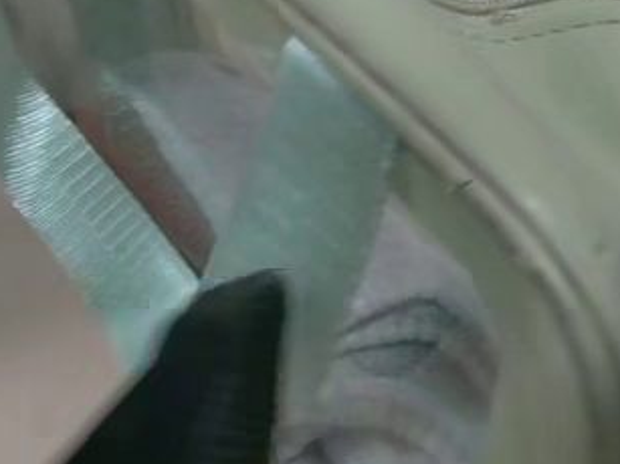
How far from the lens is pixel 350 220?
108 millimetres

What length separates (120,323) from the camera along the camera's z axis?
0.575 feet

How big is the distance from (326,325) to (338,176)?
0.031m

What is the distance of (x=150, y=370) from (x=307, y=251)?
4.2cm

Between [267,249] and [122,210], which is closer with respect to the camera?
[267,249]

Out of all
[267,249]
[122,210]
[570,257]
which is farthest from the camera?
[122,210]

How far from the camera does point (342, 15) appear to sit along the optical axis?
0.315 feet

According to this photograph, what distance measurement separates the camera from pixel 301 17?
0.323ft

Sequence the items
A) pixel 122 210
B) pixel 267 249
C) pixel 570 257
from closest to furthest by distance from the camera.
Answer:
pixel 570 257, pixel 267 249, pixel 122 210

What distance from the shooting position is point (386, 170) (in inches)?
3.83

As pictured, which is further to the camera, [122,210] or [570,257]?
[122,210]

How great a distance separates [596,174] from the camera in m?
0.092

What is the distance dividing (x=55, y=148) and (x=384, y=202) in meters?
0.113

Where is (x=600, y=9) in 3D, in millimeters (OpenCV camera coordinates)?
(38, -29, 100)

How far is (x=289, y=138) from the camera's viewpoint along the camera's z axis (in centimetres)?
10.8

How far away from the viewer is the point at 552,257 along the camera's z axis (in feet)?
0.268

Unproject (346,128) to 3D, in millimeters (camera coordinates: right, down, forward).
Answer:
(5, -13, 100)

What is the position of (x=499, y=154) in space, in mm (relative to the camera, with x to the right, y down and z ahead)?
(21, -9, 86)

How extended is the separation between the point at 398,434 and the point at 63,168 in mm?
97

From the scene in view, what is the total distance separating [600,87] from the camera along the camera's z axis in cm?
9.9

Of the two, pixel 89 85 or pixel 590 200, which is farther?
pixel 89 85

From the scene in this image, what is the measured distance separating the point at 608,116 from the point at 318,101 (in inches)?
1.46

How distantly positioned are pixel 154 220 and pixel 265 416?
108 mm
